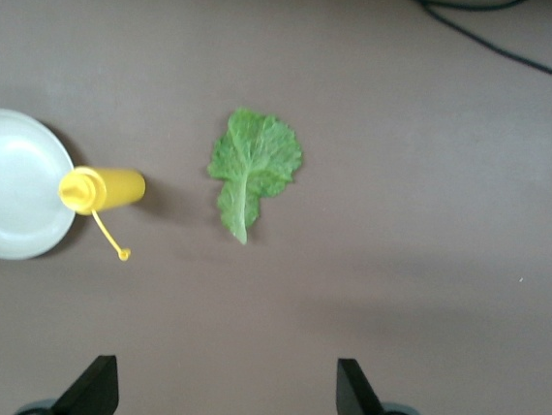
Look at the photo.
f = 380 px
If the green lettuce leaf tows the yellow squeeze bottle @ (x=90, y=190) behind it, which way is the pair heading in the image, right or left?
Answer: right
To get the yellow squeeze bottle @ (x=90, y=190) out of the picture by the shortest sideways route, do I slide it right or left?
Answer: left
